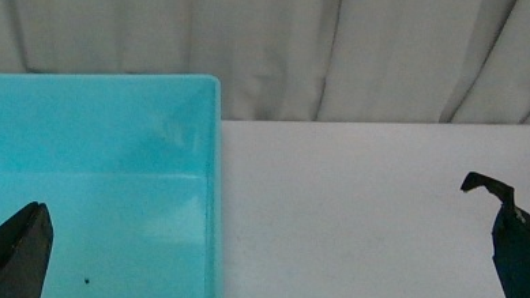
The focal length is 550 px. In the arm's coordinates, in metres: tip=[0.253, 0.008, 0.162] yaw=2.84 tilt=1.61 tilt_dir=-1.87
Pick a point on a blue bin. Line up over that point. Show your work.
Blue bin: pixel (187, 113)
Where the gripper would land: below the picture
Gap right in the picture ≈ -0.025 m
Gap up in the picture ≈ 0.325 m
Picture right, in the arm's axes = (cos(yaw), sin(yaw)) = (cos(2.84), sin(2.84)) = (-0.955, 0.297)
Picture up, in the arm's axes = (-sin(yaw), cos(yaw)) = (-0.297, -0.955)
Move = gap right × picture right + gap up × picture up = -0.025 × (-0.955, 0.297) + 0.325 × (-0.297, -0.955) = (-0.073, -0.318) m
New position = tip + move = (0.253, 0.008) + (-0.073, -0.318) = (0.180, -0.310) m
Distance to move = √((-0.073)² + (-0.318)²) = 0.326 m
Already lined up (within 0.02 m)? 0.326 ≥ 0.02, so no
